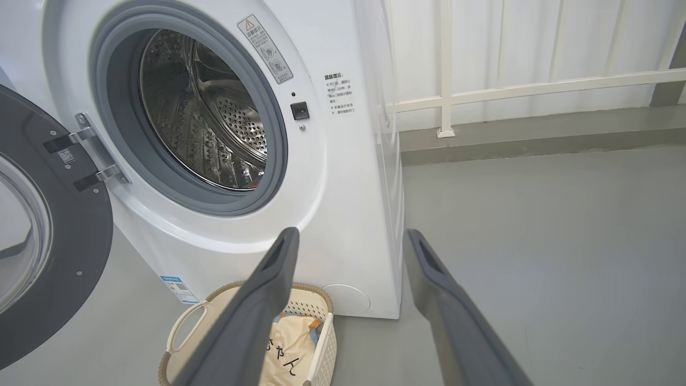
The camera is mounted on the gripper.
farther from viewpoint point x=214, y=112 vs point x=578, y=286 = point x=214, y=112
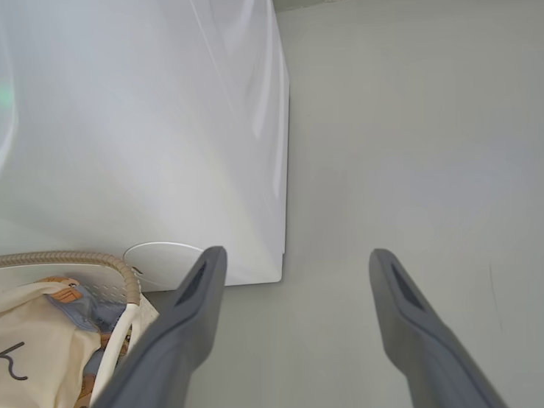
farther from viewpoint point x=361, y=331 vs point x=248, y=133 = point x=361, y=331
